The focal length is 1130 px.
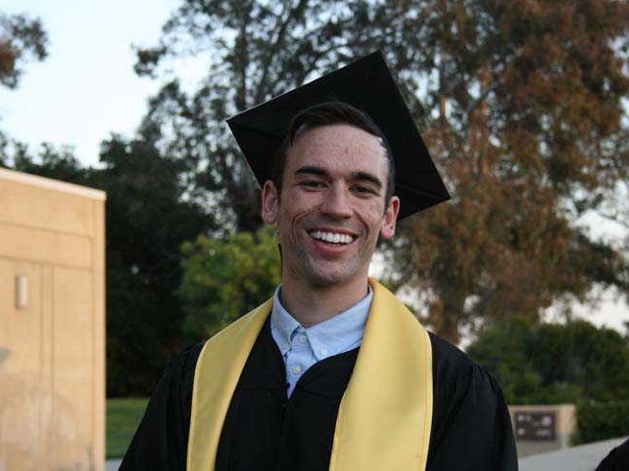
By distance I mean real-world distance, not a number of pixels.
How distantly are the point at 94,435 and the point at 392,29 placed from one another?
654 inches

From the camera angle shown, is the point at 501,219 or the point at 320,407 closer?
the point at 320,407

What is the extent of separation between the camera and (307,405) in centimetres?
277

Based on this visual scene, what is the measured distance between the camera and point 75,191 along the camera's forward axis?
15844 mm

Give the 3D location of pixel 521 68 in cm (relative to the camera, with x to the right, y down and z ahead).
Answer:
(554, -446, 3012)

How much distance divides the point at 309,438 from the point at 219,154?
94.7 ft

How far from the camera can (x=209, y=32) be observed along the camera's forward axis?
30.7m

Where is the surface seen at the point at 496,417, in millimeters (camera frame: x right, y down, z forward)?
(446, 446, 2755)

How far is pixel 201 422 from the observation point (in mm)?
2857

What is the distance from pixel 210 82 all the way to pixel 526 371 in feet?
39.0

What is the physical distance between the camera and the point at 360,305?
2930mm

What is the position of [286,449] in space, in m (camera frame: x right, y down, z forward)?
(-0.07, 0.52, 2.71)

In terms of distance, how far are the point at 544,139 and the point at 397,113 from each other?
27955mm

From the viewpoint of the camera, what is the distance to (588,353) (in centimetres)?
2589

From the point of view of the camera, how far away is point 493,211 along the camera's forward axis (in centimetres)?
2838

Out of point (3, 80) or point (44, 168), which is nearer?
point (3, 80)

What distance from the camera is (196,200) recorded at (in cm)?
3443

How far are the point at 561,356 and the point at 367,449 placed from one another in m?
23.8

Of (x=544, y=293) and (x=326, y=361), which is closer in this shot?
(x=326, y=361)

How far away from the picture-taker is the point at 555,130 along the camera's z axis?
29.9 meters

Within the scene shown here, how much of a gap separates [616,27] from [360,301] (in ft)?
93.8

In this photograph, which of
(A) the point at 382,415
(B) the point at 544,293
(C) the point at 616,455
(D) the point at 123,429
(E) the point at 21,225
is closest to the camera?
(A) the point at 382,415

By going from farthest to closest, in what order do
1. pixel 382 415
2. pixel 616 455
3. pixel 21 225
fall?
pixel 21 225 > pixel 616 455 > pixel 382 415
